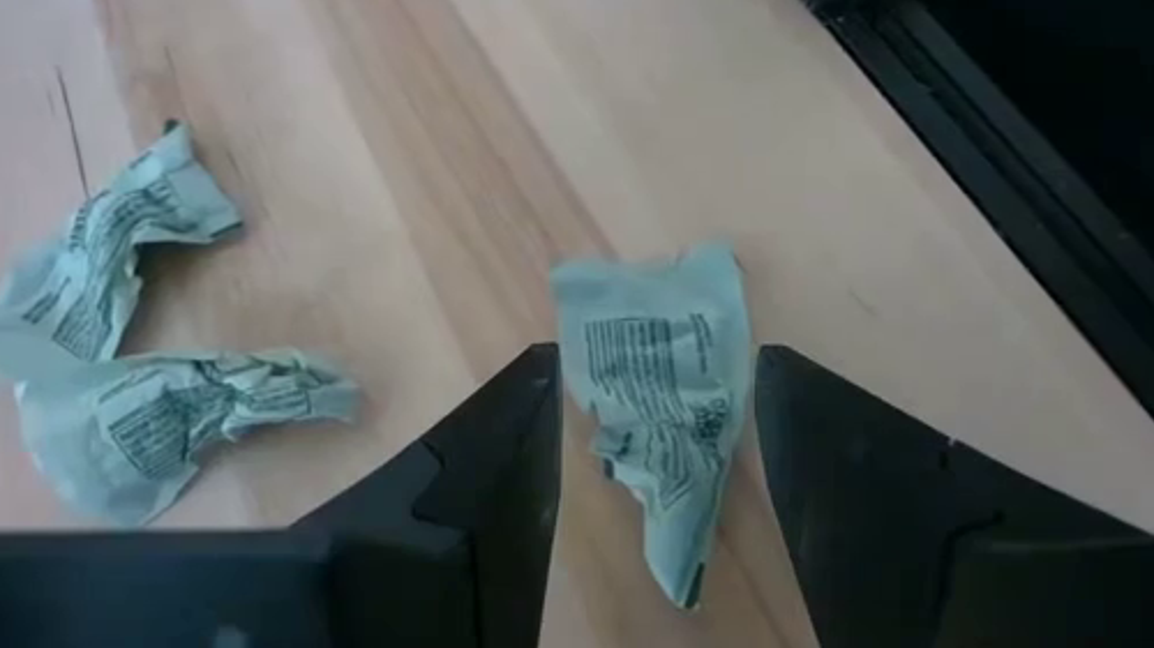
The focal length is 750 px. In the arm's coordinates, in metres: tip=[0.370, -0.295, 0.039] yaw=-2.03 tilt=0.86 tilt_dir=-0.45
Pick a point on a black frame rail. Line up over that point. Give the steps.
Black frame rail: at (1048, 264)
Where the gripper would land: (656, 407)
Offset right in the image: about 0.074 m
Offset up in the image: about 0.027 m
Image right, in the arm's axes = (cos(yaw), sin(yaw)) = (cos(-2.03), sin(-2.03)) = (-0.443, -0.896)
Image up, in the arm's axes = (-sin(yaw), cos(yaw)) = (0.896, -0.443)
Move = offset right * image right + offset up * image up = 0.074 * (-0.443, -0.896) + 0.027 * (0.896, -0.443) = (-0.009, -0.078) m
New position = tip + move = (0.370, -0.295) + (-0.009, -0.078) = (0.361, -0.373) m
Length of the move = sqrt((-0.009)^2 + (-0.078)^2) = 0.079 m
Already lined up (within 0.02 m)? 0.079 >= 0.02, so no
